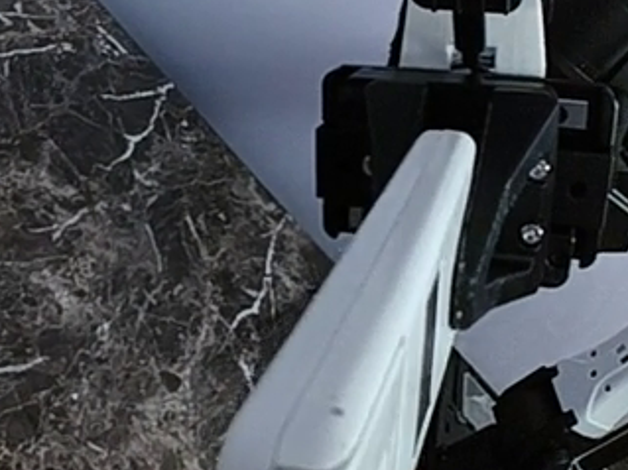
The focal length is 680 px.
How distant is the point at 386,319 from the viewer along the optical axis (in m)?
0.096

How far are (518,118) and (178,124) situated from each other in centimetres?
47.7

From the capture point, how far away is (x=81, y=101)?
0.520 metres

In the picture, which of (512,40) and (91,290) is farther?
(91,290)

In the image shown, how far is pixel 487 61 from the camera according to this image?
0.697ft

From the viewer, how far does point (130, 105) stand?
575mm

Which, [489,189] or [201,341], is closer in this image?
[489,189]

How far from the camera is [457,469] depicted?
1.925 ft

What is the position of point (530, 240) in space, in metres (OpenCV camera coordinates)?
(0.066, 0.003, 0.199)

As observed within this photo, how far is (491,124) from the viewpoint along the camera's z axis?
0.600 feet

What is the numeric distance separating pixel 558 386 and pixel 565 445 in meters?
0.051

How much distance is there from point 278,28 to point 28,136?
12.76 inches

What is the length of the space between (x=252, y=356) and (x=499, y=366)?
41.2 centimetres

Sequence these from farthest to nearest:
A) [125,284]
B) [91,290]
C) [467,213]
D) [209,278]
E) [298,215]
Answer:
[298,215] → [209,278] → [125,284] → [91,290] → [467,213]

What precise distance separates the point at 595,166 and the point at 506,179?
2.42 inches

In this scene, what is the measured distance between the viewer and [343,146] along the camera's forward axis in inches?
9.12

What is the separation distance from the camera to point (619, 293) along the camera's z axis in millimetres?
729

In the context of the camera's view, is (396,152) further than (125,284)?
No

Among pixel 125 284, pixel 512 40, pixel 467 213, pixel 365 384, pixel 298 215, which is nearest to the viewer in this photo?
pixel 365 384

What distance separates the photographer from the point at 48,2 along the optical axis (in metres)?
0.558

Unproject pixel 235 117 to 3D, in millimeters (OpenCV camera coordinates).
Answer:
(-87, -130, 735)

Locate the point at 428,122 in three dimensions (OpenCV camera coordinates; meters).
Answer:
(0.034, -0.033, 0.199)

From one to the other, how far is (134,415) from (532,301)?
0.521 meters
